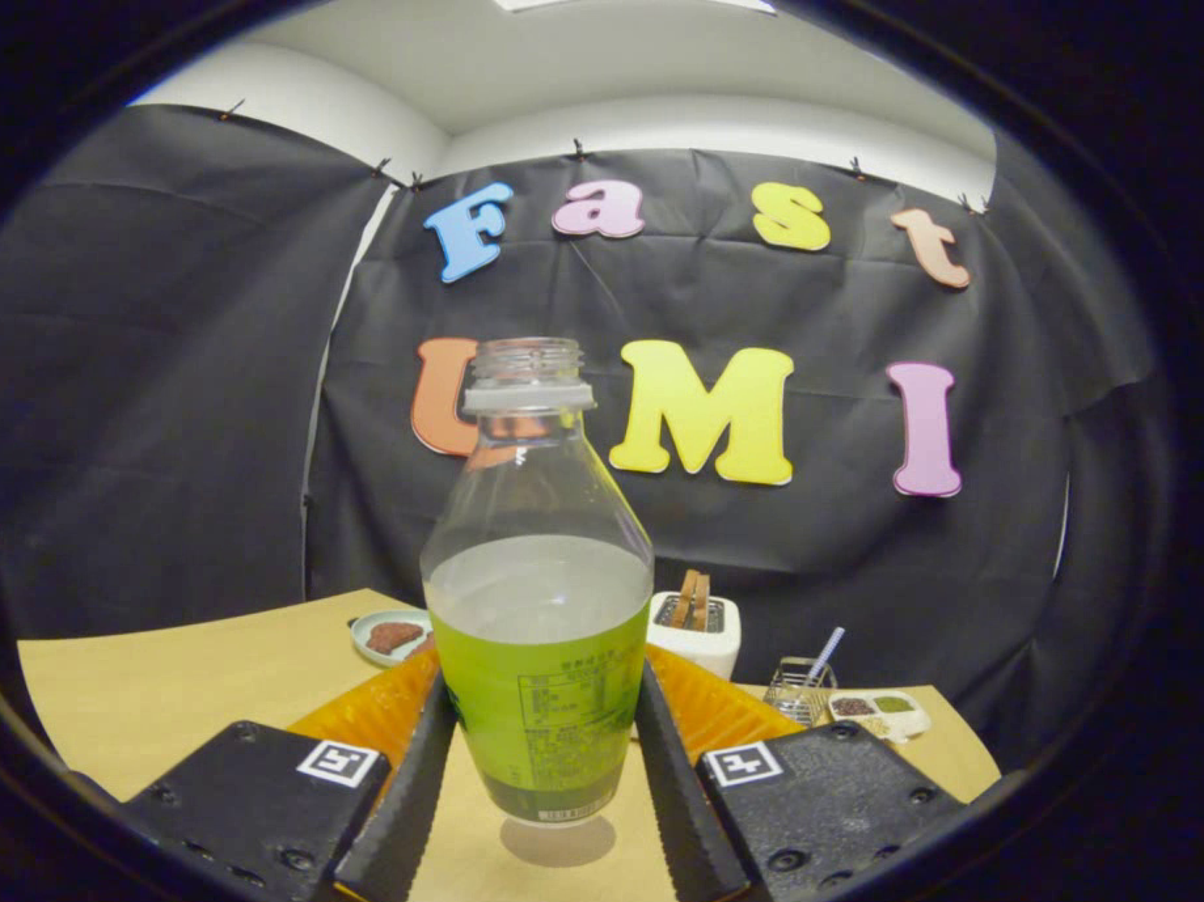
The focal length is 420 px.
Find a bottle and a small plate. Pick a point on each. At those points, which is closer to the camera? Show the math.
Bottle: pixel (535, 554), depth ≈ 9.6 cm
Small plate: pixel (413, 617), depth ≈ 67.2 cm
Depths: 9.6 < 67.2
Answer: bottle
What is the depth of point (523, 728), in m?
0.097
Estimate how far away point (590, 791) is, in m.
0.112
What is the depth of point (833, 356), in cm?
60.5
